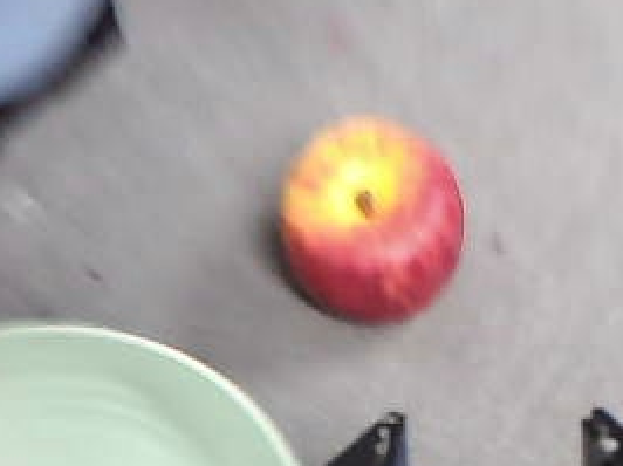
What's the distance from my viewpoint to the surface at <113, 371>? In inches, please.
Close to 15.9 in.
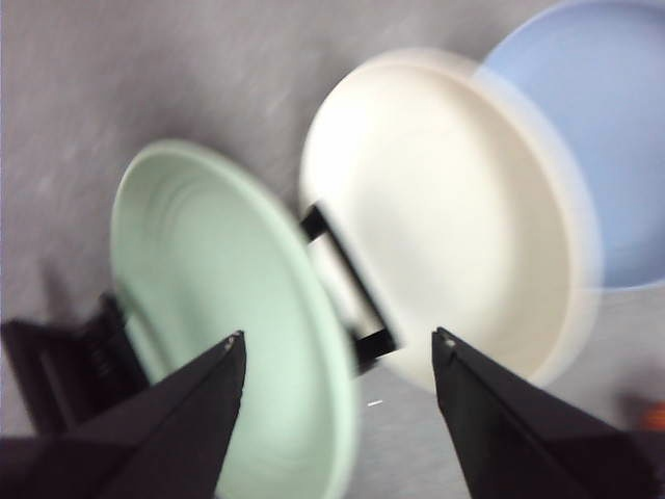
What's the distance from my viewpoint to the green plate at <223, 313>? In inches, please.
Close to 10.7 in.
